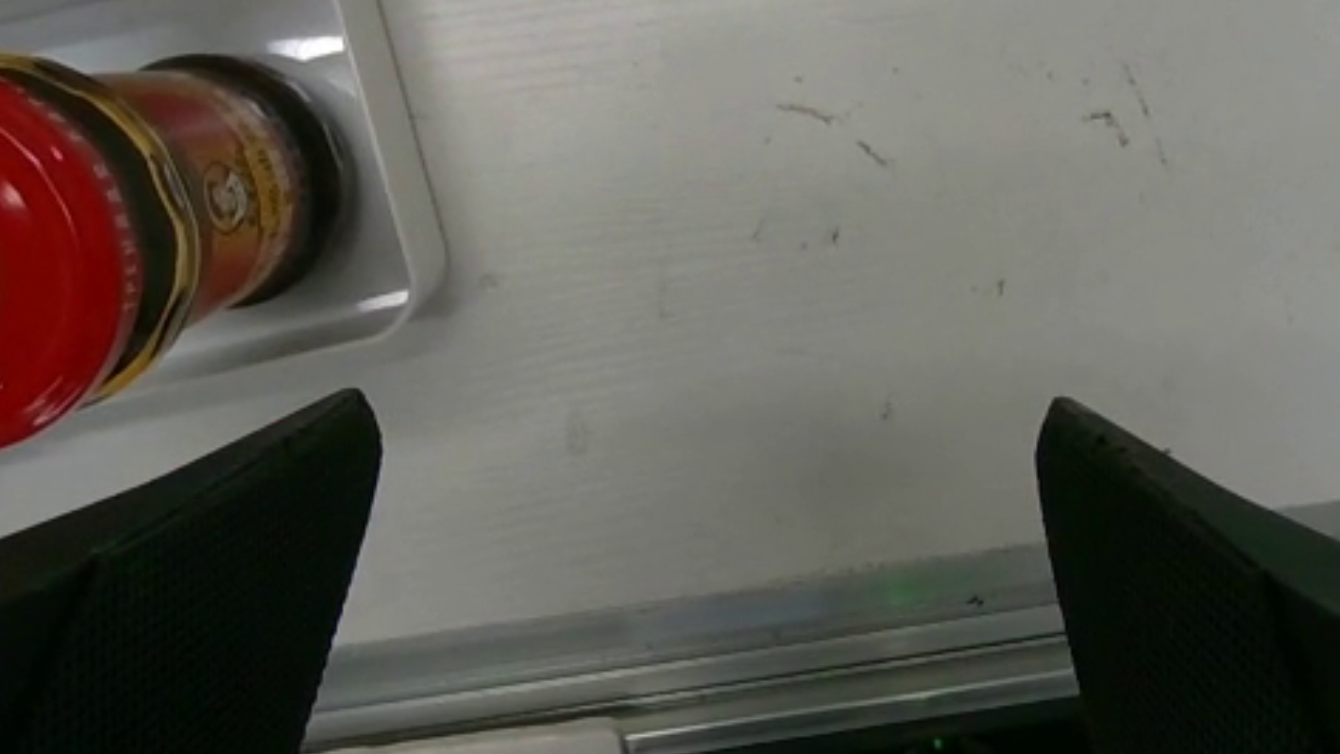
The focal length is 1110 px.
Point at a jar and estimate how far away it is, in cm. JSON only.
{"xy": [49, 219], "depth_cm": 17.2}
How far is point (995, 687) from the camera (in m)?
0.36
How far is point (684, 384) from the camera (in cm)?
32.8
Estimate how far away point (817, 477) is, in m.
0.34
